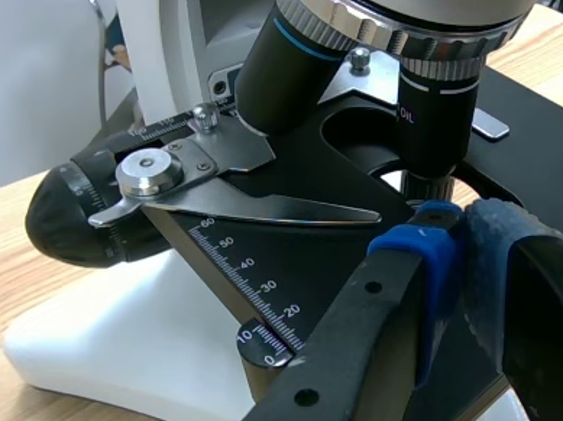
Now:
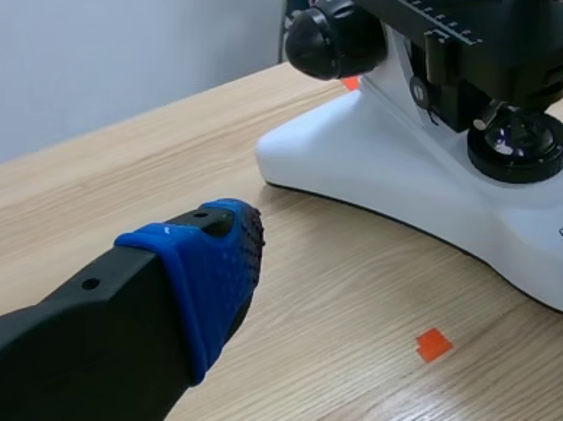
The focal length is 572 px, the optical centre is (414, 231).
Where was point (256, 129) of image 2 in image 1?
[25, 275]
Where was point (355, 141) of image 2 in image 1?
[159, 338]
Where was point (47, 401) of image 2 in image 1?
on the gripper
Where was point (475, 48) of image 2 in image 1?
hidden
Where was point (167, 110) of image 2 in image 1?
out of view
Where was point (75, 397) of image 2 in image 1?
on the gripper
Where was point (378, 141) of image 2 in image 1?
[194, 341]
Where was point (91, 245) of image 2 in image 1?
out of view
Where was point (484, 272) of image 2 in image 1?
out of view
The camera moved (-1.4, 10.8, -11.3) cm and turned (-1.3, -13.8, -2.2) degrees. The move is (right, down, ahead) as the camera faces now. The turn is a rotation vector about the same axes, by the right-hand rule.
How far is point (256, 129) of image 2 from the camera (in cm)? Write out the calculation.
Match in image 1: (25, 275)
Lens distortion: too large to triangulate
Estimated depth ≈ 53.5 cm
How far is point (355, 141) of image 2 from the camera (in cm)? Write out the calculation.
Match in image 1: (159, 338)
Lens distortion: small
Corrected for the turn = (159, 338) rotated by (1.3, 13.8, 2.2) degrees = (308, 311)
Parallax in y = 311 − 141 = 170 px
Pixels from centre = 311 − 231 = 80 px
Depth = (focal length × move down − pixels from centre × move ahead) ÷ parallax = (572 × 10.8 − 80 × (-11.3)) ÷ 170 = (6177.6 − (-904)) ÷ 170 = 7081.6 ÷ 170 = 41.7 cm
